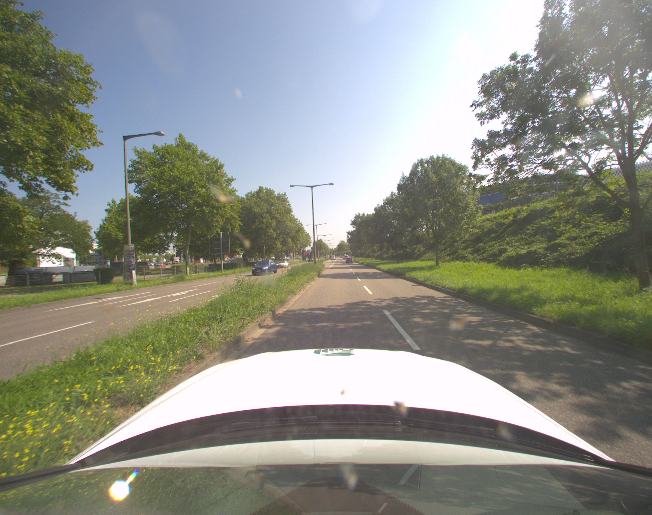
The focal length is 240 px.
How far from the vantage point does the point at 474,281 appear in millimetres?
9986

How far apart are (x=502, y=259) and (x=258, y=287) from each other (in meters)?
15.8

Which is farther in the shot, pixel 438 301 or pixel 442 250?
pixel 442 250

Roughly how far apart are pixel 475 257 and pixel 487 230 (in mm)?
5600

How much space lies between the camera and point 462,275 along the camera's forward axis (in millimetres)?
13033

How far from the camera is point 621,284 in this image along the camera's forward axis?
7488 mm

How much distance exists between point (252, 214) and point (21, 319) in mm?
39001

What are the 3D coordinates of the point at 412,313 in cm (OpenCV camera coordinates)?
(214, 149, 635)

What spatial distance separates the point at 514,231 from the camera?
2022 centimetres

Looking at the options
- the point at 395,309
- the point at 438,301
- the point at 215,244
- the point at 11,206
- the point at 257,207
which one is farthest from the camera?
the point at 257,207

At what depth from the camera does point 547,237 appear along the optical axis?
15.5 meters

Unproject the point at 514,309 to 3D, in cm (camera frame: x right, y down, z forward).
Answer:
(457, 131, 606)

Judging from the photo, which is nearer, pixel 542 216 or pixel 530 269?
pixel 530 269

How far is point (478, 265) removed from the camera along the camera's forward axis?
16659 mm

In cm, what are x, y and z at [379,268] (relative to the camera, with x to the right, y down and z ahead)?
(555, 138, 2777)

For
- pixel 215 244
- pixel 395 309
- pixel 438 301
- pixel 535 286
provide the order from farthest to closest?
1. pixel 215 244
2. pixel 535 286
3. pixel 438 301
4. pixel 395 309

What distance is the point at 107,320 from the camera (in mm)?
6587

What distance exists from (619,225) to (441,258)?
1518cm

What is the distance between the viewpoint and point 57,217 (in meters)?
24.4

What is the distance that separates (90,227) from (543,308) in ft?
127

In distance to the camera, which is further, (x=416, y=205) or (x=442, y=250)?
(x=442, y=250)

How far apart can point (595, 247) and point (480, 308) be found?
333 inches

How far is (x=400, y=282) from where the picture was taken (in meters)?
14.2
